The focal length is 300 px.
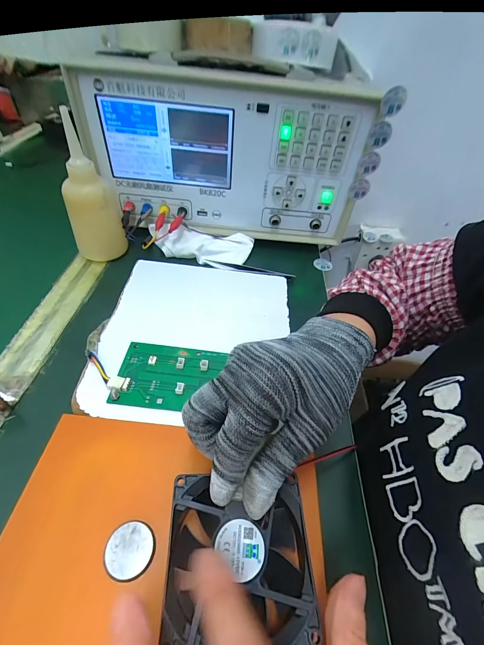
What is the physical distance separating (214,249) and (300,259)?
0.13 m

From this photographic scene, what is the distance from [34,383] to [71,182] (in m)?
0.23

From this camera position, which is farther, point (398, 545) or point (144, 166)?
point (144, 166)

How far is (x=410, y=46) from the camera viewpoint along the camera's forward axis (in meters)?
0.42

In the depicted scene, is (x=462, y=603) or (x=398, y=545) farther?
(x=398, y=545)

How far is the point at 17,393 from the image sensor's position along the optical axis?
26.4cm

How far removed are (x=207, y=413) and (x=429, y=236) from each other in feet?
2.14

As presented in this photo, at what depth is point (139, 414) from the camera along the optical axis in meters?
0.25

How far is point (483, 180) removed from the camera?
512 millimetres

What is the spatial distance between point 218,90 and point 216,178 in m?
0.09

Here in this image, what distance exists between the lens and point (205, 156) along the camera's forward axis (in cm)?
37.7

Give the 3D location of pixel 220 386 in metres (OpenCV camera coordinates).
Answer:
(-0.013, 0.039, 0.180)

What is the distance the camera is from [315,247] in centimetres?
44.4

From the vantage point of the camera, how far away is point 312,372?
0.17 metres

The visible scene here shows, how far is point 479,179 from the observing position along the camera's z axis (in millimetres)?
509

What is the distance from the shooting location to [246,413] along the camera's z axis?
0.535ft

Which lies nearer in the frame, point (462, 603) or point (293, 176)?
point (462, 603)

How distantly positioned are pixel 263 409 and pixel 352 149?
0.34 m

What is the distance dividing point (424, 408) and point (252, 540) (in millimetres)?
137

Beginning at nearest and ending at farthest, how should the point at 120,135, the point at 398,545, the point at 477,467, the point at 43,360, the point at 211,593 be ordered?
the point at 211,593, the point at 477,467, the point at 398,545, the point at 43,360, the point at 120,135

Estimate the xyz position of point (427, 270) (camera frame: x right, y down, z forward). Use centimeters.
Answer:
(17.9, -5.0, 28.5)

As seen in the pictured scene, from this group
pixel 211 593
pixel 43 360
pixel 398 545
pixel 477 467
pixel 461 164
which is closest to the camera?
pixel 211 593

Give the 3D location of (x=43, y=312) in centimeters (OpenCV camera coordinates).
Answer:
(-22.2, -1.1, 33.2)
